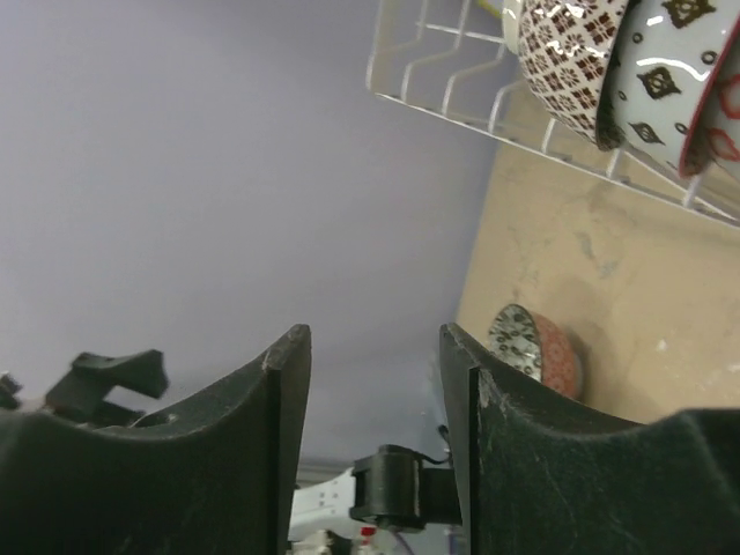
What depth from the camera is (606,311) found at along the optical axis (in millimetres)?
358

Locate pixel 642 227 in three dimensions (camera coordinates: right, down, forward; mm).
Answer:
(193, -41, 328)

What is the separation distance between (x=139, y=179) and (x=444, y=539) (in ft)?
2.265

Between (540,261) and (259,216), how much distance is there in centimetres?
43.2

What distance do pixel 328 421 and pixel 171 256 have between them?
1.338 ft

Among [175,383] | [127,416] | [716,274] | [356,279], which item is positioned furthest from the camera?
[175,383]

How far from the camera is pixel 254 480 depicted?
0.267ft

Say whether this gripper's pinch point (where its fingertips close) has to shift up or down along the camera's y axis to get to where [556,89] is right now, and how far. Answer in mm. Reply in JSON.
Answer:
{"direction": "up", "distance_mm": 94}

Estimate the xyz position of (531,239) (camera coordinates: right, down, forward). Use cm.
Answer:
(17.2, -4.9, 50.8)

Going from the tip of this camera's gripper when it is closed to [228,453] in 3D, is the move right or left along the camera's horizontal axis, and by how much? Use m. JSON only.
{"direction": "left", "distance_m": 0.021}

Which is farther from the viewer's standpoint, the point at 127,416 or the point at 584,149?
the point at 127,416

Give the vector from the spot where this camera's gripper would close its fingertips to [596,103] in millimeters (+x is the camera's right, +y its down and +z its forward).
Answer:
(83, -84, 19)

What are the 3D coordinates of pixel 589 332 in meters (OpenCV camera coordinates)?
(0.177, 0.041, 0.378)

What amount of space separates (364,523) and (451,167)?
0.500 m

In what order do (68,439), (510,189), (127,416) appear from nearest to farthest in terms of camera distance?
(68,439) → (127,416) → (510,189)

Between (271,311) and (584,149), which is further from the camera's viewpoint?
(271,311)

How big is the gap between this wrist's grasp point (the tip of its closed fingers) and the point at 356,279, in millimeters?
603

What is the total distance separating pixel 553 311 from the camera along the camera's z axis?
17.36 inches

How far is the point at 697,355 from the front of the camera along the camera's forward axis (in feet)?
0.872

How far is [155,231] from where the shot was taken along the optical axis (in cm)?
71.0

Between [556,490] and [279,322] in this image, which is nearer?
[556,490]

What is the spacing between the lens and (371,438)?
872 millimetres

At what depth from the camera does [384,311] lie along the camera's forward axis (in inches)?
30.46

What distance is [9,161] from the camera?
664 millimetres

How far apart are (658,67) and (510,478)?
143 millimetres

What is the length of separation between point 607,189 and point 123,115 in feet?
2.103

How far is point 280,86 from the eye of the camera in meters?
0.641
